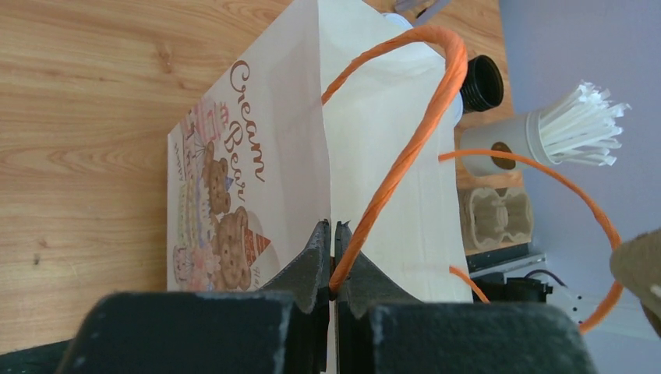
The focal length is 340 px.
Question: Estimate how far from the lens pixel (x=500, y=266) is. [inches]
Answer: About 28.3 in.

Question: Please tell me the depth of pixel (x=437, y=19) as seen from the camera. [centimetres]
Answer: About 69.2 cm.

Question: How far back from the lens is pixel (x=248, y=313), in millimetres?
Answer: About 33 mm.

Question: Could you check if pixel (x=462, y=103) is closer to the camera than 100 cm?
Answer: Yep.

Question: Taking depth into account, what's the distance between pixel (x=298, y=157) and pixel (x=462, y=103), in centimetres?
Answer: About 47.8 cm.

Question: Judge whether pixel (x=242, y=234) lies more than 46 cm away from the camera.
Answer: Nope.

